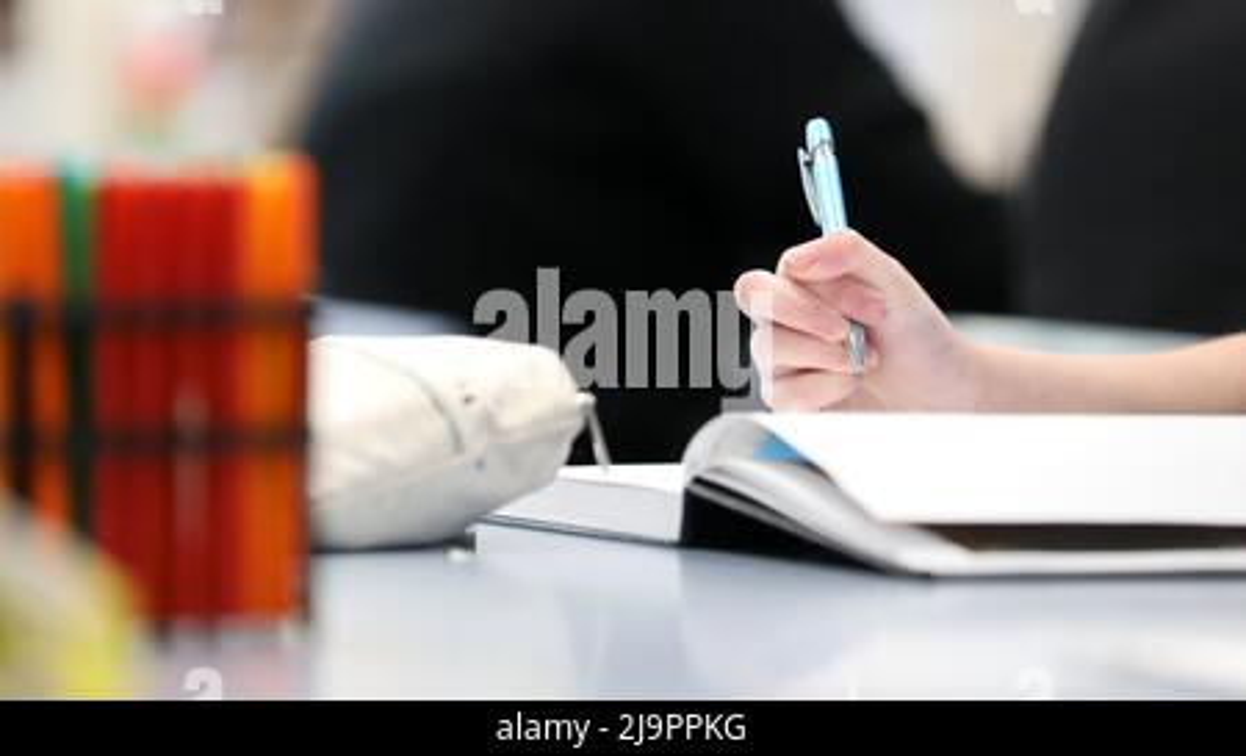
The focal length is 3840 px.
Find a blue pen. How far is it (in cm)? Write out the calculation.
Location: (829, 209)
Edge pixels: (812, 120), (859, 372)
Apparent span = sqrt((859 - 812)^2 + (372 - 120)^2) = 256 px
Physical span ≈ 11.9 cm
Depth = focal length * physical span / apparent span = 3840 * 11.9 / 256 = 178.5 cm
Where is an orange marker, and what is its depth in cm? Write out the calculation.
Location: (275, 380)
Edge pixels: (269, 613), (281, 159)
Apparent span = sqrt((281 - 269)^2 + (613 - 159)^2) = 454 px
Physical span ≈ 14.7 cm
Depth = focal length * physical span / apparent span = 3840 * 14.7 / 454 = 124.3 cm
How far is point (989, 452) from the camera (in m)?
1.566
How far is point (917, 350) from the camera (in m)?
1.920
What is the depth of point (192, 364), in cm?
124.2
